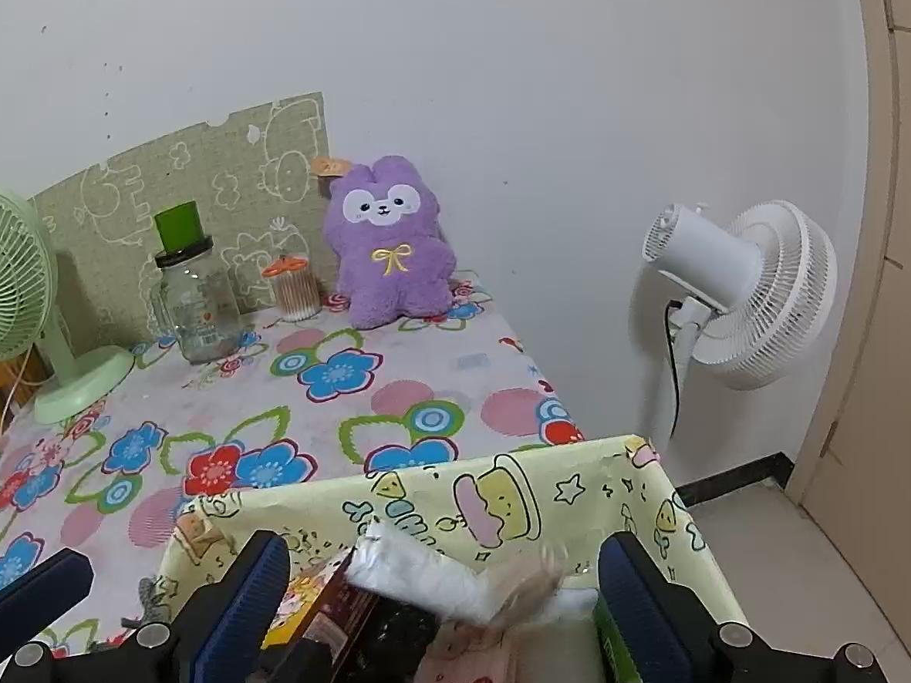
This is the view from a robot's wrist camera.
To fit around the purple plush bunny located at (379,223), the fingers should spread 5 inches.
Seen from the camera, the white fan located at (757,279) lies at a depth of 20 inches.
